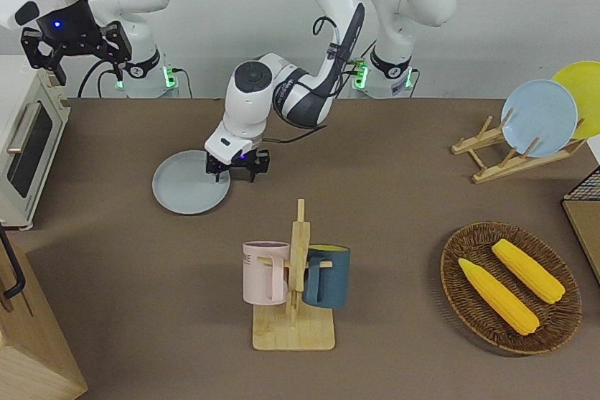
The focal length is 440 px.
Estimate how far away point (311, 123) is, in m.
0.866
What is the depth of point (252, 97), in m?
0.789
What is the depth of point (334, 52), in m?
0.832
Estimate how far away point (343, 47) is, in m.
0.827
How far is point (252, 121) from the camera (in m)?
0.839
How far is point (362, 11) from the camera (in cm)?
82.2
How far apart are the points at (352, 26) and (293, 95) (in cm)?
16.7
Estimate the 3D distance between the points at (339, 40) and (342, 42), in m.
0.006
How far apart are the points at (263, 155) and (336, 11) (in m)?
0.350
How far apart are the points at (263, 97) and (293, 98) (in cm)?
7.4
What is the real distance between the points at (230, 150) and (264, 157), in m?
0.145
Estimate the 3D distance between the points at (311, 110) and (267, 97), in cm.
9.3
